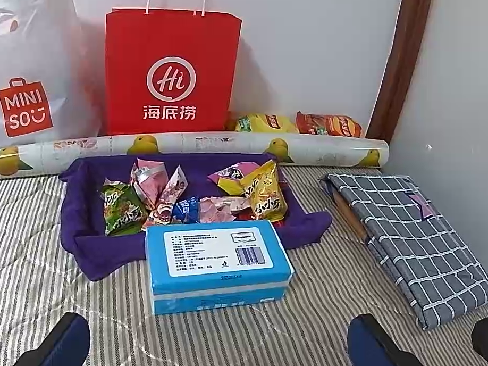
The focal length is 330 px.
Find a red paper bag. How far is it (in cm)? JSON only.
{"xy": [169, 60], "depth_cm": 49.3}
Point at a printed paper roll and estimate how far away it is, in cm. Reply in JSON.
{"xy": [293, 149], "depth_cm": 61.2}
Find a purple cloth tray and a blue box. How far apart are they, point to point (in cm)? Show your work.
Purple cloth tray: at (98, 255), depth ≈ 37.5 cm
Blue box: at (211, 264), depth ≈ 34.5 cm
Gap across the image ≈ 13.7 cm
Depth gap = 37.5 - 34.5 = 3.0 cm
Total distance = sqrt(gap across the image^2 + depth gap^2) = sqrt(13.7^2 + 3.0^2) = 14.0 cm
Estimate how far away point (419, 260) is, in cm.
44.1
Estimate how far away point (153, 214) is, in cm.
44.4
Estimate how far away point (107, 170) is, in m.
0.523
